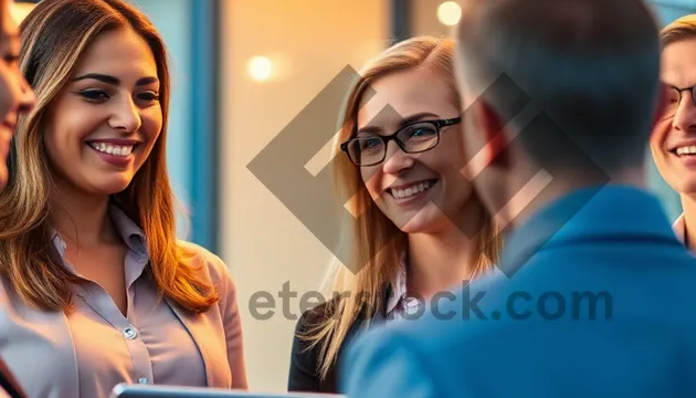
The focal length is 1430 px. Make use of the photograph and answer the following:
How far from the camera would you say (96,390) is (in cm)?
219

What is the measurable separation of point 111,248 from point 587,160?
1.39 m

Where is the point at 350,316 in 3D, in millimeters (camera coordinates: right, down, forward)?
(5, 203, 2473)

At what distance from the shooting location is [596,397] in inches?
43.3

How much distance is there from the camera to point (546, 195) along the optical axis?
1.18 meters

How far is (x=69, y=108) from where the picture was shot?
2.35 m

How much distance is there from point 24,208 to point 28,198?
0.7 inches

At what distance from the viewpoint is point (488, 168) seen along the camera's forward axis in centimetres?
121

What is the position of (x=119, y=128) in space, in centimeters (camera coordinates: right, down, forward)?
(-37, -11, 235)

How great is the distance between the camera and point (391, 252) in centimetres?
254

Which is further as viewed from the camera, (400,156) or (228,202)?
(228,202)

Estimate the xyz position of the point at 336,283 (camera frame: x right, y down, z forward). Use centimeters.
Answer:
(-2, 15, 258)

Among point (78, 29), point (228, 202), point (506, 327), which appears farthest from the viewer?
point (228, 202)

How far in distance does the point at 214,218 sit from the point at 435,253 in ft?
15.0

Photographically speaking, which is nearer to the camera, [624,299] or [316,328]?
[624,299]

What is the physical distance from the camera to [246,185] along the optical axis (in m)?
7.06

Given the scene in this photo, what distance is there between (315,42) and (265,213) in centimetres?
90

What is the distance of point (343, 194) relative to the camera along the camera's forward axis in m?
2.55

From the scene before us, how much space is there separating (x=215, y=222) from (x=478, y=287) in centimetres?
580

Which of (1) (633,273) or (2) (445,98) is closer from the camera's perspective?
(1) (633,273)

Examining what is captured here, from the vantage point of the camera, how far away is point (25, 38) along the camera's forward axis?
2397mm

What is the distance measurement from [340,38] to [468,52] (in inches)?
238

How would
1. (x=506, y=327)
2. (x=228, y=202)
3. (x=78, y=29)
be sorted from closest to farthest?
(x=506, y=327)
(x=78, y=29)
(x=228, y=202)
